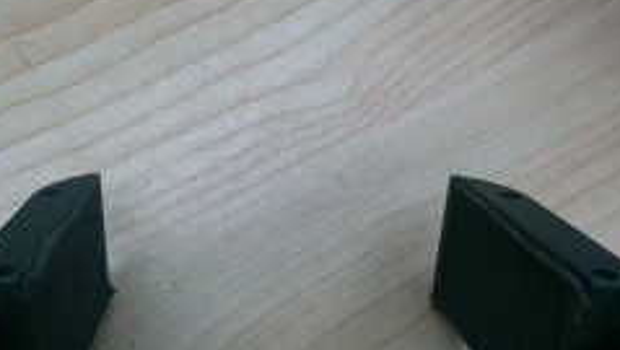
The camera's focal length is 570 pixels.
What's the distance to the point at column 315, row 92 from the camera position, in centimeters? I'd say 13.1 centimeters.
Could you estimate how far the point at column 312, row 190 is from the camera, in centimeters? 11.8 centimeters or so.
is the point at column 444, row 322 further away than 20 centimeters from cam nope
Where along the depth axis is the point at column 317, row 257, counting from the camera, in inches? Maybe 4.3 inches.
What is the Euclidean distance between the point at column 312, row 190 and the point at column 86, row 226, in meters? Around 0.051 meters, point to point.
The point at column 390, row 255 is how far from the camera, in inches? I'd say 4.4 inches.
